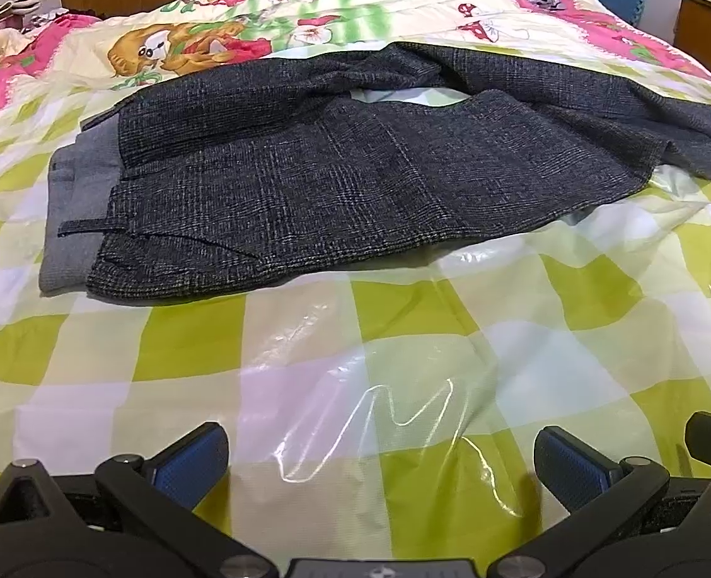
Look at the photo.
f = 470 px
Of pixel x=233, y=215 and pixel x=159, y=76, nearest the camera position is pixel x=233, y=215.
The distance between the camera and pixel x=119, y=308 comes out to 0.236m.
The straight-line distance between pixel x=119, y=308 and pixel x=233, y=215 is 0.092m.
In terms of distance to the camera, between pixel x=47, y=480 and pixel x=446, y=249 the larger belongs to pixel x=446, y=249.
The camera sees pixel x=563, y=205 at a depth of 0.309m.
